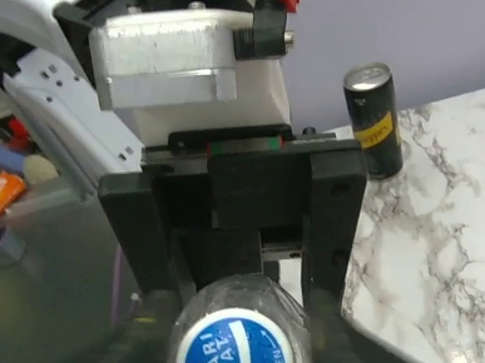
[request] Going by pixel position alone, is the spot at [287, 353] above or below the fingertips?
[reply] Below
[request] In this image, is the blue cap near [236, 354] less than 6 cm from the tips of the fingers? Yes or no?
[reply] Yes
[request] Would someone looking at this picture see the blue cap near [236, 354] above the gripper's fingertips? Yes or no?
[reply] No
